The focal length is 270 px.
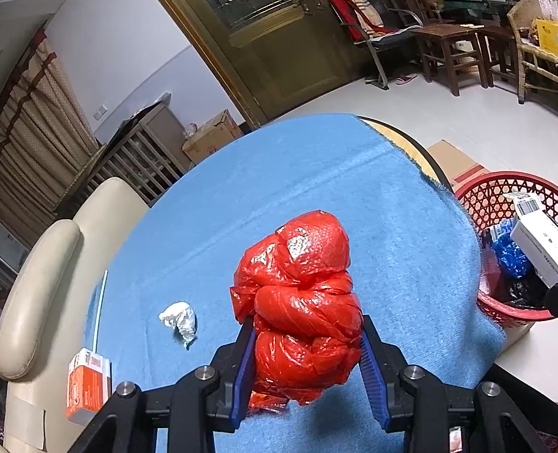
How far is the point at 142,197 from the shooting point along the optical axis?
2.206 metres

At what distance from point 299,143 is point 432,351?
1.608 feet

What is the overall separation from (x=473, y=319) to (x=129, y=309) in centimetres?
61.1

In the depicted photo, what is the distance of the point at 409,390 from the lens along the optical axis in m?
0.062

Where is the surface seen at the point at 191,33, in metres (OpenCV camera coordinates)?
(-0.846, -1.791, 1.909)

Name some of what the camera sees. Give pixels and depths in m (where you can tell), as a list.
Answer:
- crumpled white paper (180, 319): 0.338 m
- crumpled red plastic bag (301, 299): 0.098 m
- blue tablecloth (261, 198): 0.491 m
- cream chair (38, 295)

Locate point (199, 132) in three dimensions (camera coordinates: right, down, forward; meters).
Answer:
(-0.751, -0.885, 2.323)

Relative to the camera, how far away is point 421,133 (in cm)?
138.1

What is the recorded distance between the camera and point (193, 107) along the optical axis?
94.80 inches

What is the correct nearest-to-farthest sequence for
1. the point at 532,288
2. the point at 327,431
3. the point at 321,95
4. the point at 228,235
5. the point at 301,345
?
the point at 301,345, the point at 327,431, the point at 532,288, the point at 228,235, the point at 321,95

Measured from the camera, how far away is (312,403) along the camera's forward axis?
212 millimetres

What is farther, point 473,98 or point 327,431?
point 473,98

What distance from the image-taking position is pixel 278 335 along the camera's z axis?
101 millimetres

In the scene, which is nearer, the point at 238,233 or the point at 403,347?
the point at 403,347

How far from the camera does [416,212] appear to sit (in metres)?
0.294

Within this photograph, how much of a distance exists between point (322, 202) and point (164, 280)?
0.340m

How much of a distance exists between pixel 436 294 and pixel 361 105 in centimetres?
210.0

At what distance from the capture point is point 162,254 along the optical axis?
57.0 centimetres
